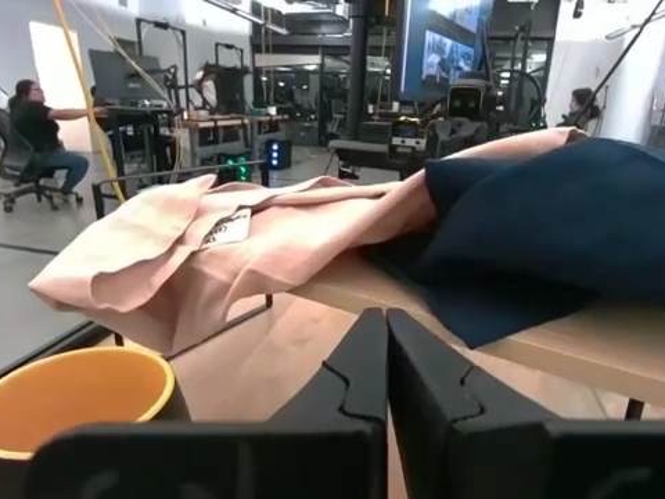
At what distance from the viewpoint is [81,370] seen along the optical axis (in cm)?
24.8

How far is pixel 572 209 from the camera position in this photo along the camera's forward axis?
0.191 m

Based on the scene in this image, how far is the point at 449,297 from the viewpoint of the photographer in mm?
247

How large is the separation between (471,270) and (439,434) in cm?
18.7

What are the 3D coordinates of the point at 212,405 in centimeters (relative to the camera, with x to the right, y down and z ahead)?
(-10.1, 13.1, 37.9)

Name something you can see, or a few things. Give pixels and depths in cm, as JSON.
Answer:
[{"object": "board", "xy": [590, 351], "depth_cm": 20.6}]

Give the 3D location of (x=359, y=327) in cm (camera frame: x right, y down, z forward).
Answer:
(0.6, 1.6, 9.2)

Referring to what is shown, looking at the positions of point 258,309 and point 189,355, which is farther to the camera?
point 258,309

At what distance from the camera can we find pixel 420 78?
1.125 metres

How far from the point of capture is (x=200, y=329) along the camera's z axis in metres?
0.305

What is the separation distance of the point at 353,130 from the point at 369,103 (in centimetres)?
8.8

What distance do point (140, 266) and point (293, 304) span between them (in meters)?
0.300

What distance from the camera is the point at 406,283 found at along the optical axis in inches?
10.75

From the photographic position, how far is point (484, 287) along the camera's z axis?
25.0 centimetres

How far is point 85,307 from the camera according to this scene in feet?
0.856

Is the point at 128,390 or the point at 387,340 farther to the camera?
the point at 128,390

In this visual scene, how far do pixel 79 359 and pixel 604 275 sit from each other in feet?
0.885

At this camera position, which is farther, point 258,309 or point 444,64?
point 444,64
